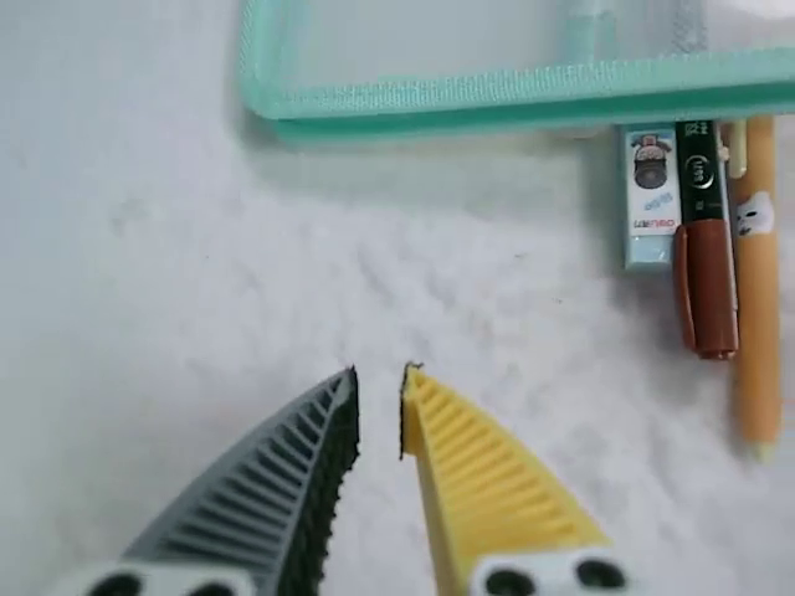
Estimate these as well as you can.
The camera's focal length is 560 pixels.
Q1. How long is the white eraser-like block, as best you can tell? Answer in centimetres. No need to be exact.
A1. Looks like 5cm.

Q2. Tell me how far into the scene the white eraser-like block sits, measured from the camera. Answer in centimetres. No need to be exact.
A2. 18cm.

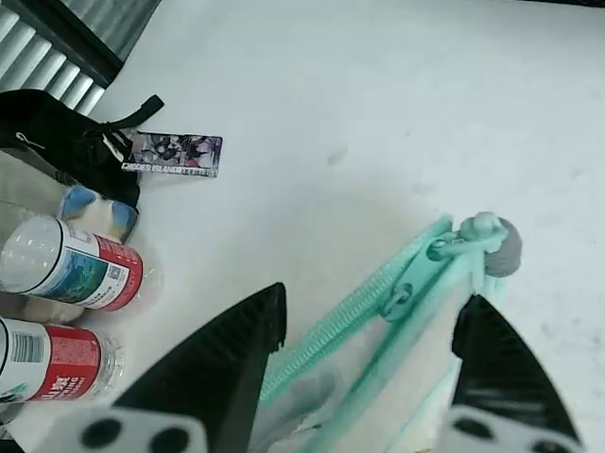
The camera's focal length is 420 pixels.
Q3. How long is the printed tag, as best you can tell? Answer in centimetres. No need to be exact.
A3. Looks like 10cm.

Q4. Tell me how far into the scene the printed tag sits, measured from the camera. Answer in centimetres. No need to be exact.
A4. 49cm.

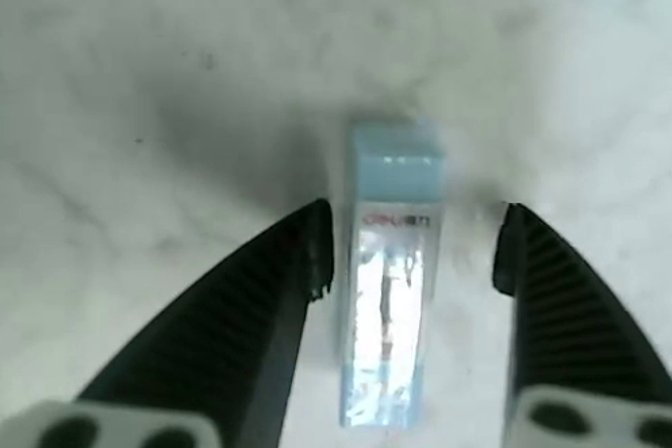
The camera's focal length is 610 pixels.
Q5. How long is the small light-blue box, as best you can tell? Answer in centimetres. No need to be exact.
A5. Looks like 7cm.

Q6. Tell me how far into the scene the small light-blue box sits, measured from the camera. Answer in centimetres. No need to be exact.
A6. 12cm.

